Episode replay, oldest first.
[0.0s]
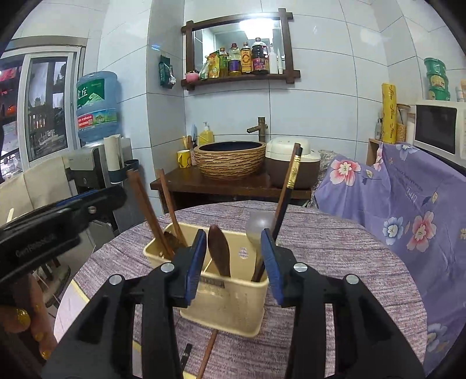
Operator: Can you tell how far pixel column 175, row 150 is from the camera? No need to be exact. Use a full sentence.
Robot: The range from the camera to pixel column 175, row 150 is 1.12 m.
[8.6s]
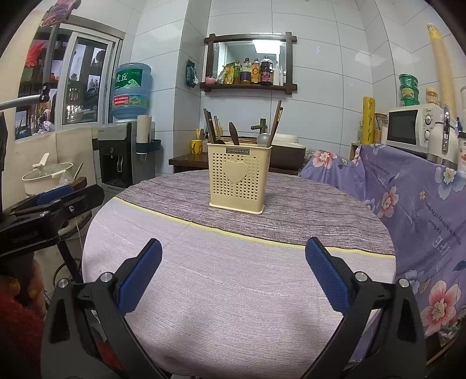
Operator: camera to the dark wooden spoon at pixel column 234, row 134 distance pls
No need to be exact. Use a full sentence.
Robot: Seen from the camera, the dark wooden spoon at pixel column 234, row 134 lies at a depth of 0.37 m.
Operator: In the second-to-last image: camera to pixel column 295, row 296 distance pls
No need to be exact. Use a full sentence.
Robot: Along the camera's viewing axis, pixel column 295, row 296 is 0.07 m out.
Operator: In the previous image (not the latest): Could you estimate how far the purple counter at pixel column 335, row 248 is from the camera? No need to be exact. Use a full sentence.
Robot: Along the camera's viewing axis, the purple counter at pixel column 335, row 248 is 0.36 m out.
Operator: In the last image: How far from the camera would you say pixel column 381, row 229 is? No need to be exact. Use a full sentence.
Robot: Pixel column 381, row 229 lies at roughly 0.33 m from the camera.
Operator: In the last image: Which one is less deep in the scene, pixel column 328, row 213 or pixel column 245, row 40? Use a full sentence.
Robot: Of pixel column 328, row 213 and pixel column 245, row 40, the camera is closer to pixel column 328, row 213.
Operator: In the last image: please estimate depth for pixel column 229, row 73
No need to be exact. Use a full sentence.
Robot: Relative to the camera, pixel column 229, row 73 sits at a depth of 1.20 m.
